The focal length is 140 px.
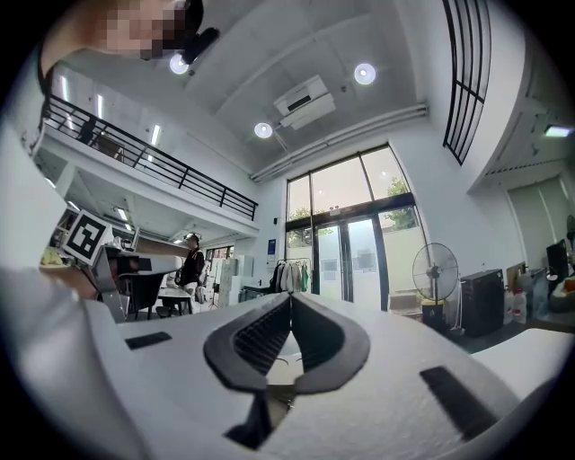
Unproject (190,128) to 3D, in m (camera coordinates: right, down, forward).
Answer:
(-3.193, -3.114, 3.216)

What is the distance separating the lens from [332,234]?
3348 mm

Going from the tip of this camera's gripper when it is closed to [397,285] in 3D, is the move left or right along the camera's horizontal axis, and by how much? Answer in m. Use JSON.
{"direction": "right", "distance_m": 2.172}

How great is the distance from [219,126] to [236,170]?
1.866 metres

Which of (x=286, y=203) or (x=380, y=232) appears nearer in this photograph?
(x=380, y=232)

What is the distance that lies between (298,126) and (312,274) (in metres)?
4.234

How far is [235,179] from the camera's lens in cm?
453.3

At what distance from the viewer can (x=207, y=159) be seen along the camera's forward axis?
12.123 ft

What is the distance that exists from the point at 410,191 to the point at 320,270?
285.3 cm

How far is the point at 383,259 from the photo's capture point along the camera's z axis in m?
2.470

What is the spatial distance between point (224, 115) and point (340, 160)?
4285 mm

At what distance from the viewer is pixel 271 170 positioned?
15.546ft

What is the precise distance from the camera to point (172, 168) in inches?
110.58

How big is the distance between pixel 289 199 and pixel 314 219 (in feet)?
4.459

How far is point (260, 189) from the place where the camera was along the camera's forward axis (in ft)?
17.585

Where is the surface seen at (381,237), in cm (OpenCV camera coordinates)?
(201.6, 26.8, 261.5)

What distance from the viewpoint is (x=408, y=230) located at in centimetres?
231.0

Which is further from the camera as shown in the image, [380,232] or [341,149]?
[341,149]

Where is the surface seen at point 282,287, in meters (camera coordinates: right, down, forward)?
(-0.153, 1.469, 2.999)

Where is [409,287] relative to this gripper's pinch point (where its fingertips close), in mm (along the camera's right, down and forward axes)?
(2361, 1175, 1881)

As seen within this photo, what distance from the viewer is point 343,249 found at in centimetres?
307.1

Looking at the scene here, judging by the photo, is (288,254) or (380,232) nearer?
(380,232)

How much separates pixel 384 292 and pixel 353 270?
2.613ft

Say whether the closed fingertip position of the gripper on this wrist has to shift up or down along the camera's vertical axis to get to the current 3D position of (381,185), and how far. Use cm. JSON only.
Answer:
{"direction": "up", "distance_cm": 104.7}

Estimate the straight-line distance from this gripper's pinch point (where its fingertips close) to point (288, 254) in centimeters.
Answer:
395.1
